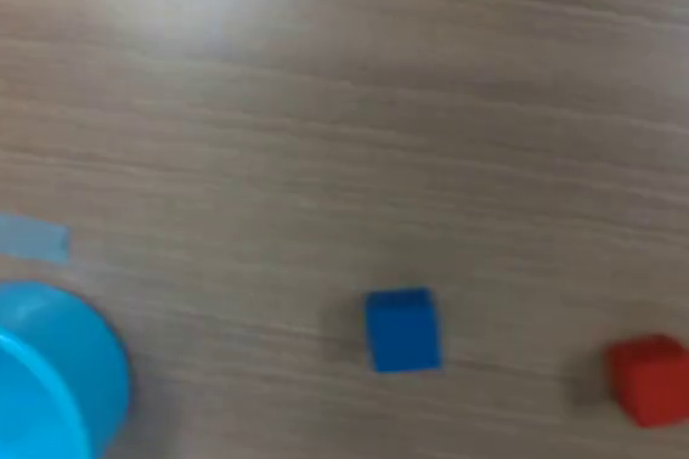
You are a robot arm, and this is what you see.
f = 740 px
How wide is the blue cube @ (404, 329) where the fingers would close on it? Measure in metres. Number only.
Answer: 0.03
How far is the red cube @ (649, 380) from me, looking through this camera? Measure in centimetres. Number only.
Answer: 28
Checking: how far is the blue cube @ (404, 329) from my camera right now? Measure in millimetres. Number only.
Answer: 277
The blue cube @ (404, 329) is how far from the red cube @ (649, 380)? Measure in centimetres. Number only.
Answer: 9
